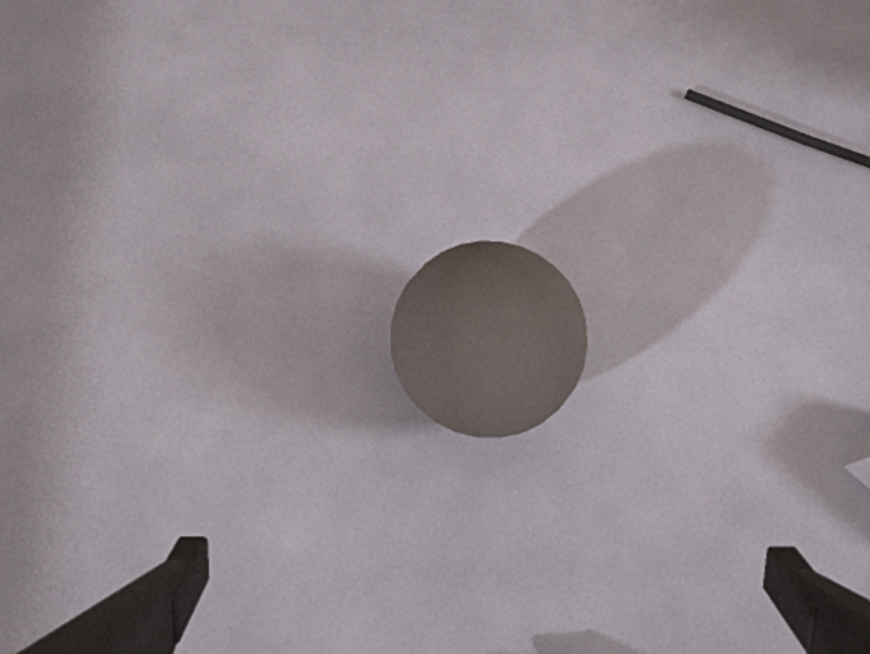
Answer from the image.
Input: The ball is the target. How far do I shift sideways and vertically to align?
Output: right 0.5 centimeters, up 1.4 centimeters
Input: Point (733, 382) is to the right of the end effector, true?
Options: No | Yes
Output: Yes
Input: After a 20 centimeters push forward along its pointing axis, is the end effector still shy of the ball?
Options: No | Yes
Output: No
